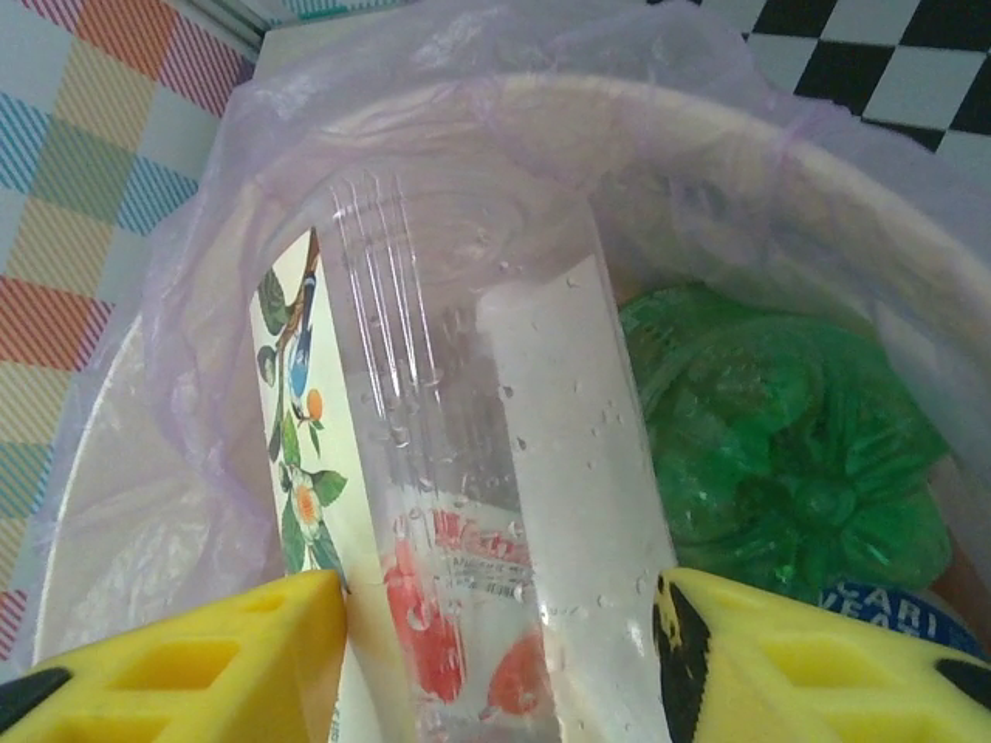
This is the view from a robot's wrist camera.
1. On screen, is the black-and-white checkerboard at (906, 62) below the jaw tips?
no
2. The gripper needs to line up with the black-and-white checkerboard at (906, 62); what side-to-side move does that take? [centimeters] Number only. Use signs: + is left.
-21.5
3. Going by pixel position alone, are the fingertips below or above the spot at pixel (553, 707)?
above
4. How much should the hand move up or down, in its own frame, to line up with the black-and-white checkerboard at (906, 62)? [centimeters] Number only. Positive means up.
7.9
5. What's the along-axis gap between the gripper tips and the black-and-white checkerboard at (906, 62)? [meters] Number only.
0.286
